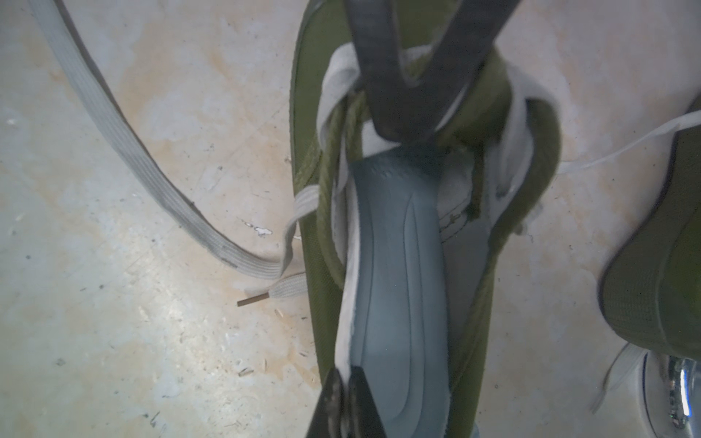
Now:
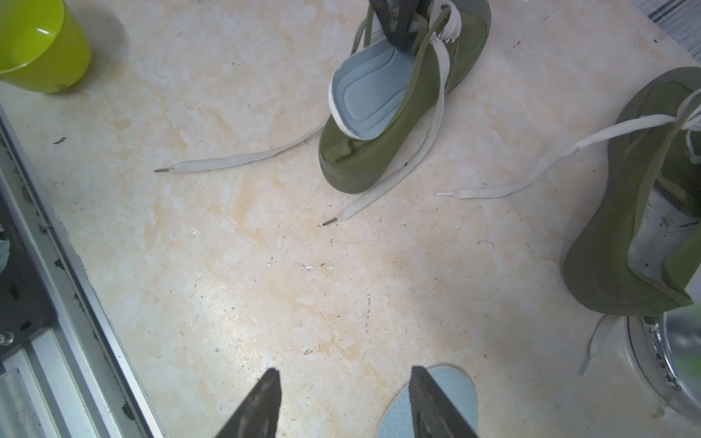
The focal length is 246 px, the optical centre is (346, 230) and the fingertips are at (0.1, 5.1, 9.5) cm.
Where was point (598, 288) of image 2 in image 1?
[660, 320]
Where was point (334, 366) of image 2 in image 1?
[287, 395]
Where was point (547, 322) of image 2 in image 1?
[569, 346]
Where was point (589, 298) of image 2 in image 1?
[631, 326]
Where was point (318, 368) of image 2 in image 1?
[260, 398]
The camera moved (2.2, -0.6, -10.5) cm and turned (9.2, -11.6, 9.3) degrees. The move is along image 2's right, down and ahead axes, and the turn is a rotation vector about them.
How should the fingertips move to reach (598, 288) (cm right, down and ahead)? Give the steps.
Same point in image 1: (660, 320)
Lens distortion: small
Without the rotation = (660, 320) rotated by (-9.2, 11.6, -9.3) degrees = (900, 331)
Disparity in x = 900 - 598 = 302 px
Pixels from centre = 900 - 346 = 554 px
Depth = (focal length * move right - pixels from centre * move ahead) / disparity = (246 * 2.2 - 554 * (-10.5)) / 302 = (541.2 - (-5817)) / 302 = 6358.2 / 302 = 21.1 cm
Right of the camera: about 21.7 cm
Down from the camera: about 4.6 cm
From the fingertips = (right, down, depth) - fingertips = (21.7, 4.6, 21.1) - (0.1, 5.1, 9.5) = (21.6, -0.5, 11.6) cm
Between the fingers? no
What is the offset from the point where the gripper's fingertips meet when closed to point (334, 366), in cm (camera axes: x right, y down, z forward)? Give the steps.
Same point in image 1: (287, 395)
Lens distortion: small
Without the rotation = (287, 395) rotated by (-9.2, 11.6, -9.3) degrees = (367, 460)
Disparity in y = 460 - 366 = 94 px
Pixels from centre = 460 - 230 = 230 px
Depth = (focal length * move down - pixels from centre * move ahead) / disparity = (246 * (-0.6) - 230 * (-10.5)) / 94 = (-147.6 - (-2415)) / 94 = 2267.4 / 94 = 24.1 cm
Right of the camera: about -1.2 cm
Down from the camera: about 12.4 cm
From the fingertips = (right, down, depth) - fingertips = (-1.2, 12.4, 24.1) - (0.1, 5.1, 9.5) = (-1.3, 7.3, 14.6) cm
Between the fingers? no
